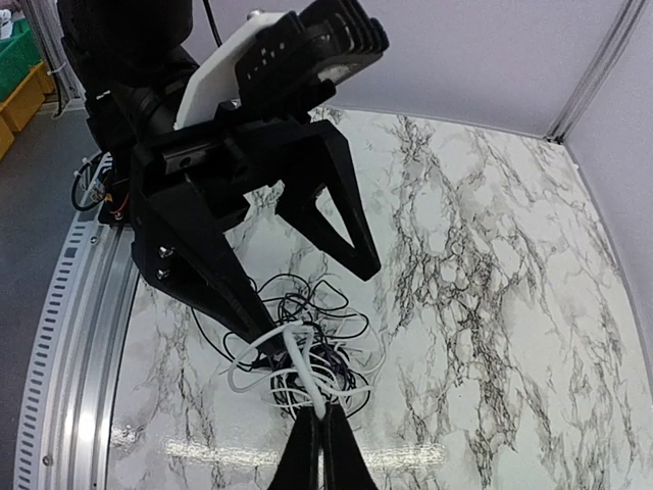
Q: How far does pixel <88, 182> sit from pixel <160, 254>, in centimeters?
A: 41cm
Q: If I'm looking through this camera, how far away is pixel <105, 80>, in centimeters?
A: 18cm
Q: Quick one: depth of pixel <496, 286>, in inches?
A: 16in
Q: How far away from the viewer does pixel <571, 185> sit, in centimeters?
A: 52cm
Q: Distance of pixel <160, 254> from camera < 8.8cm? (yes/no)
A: No
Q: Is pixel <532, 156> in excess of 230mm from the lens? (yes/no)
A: Yes
